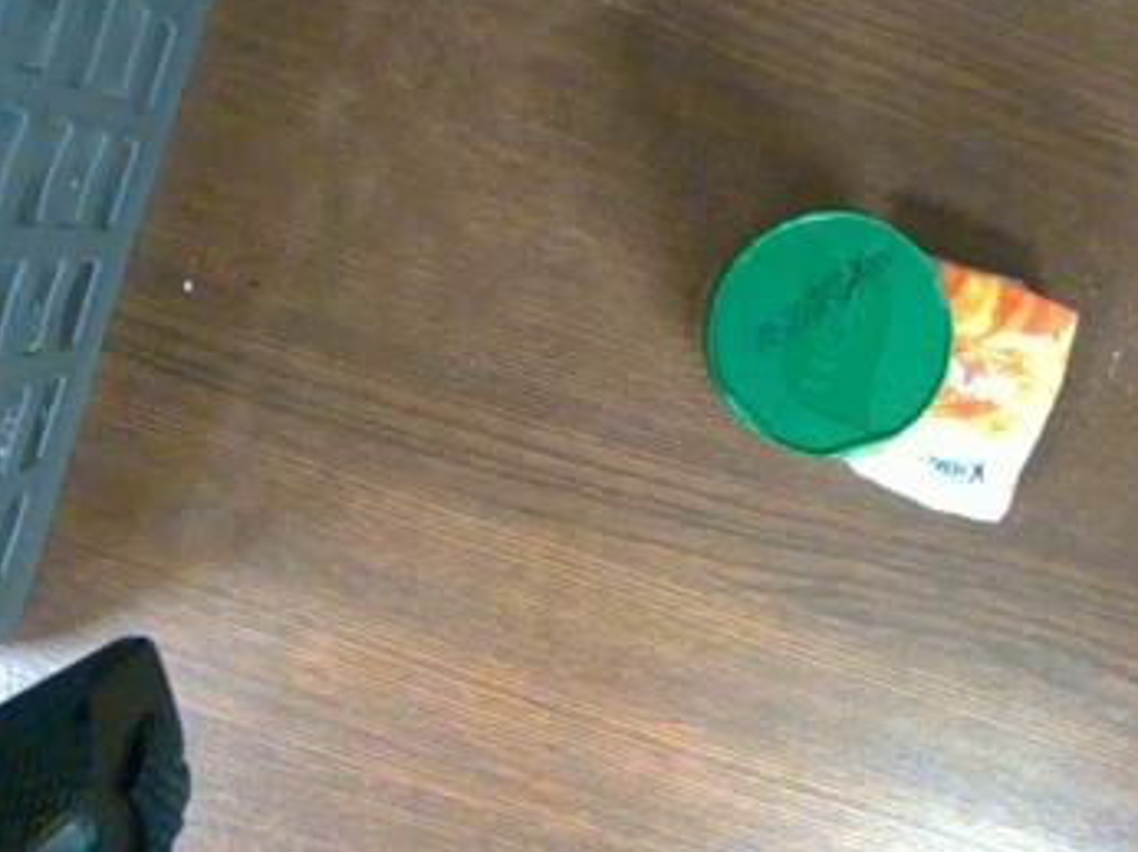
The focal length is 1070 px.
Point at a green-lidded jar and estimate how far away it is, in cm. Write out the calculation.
Location: (827, 314)
Opposite edges: (743, 421), (915, 248)
Apparent size = sqrt((915 - 743)^2 + (421 - 248)^2) = 244 px
True size ≈ 6.5 cm
Distance from the camera = focal length * true size / apparent size = 1070 * 6.5 / 244 = 28.5 cm
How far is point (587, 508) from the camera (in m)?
0.365
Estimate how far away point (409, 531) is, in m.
0.363
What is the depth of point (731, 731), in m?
0.368
